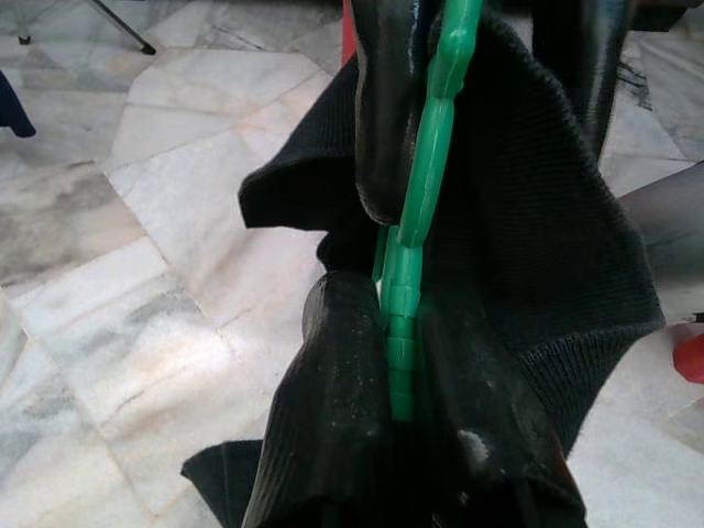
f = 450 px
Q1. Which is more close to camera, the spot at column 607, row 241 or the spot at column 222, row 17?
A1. The spot at column 607, row 241, by the look of it.

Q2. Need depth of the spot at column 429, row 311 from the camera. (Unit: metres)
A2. I'd say 0.074 m.

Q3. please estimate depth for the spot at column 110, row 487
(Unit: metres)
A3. Its depth is about 0.782 m.

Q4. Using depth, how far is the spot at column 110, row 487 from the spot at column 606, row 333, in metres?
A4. I'd say 0.934 m.

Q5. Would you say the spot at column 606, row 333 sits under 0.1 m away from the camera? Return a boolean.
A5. true

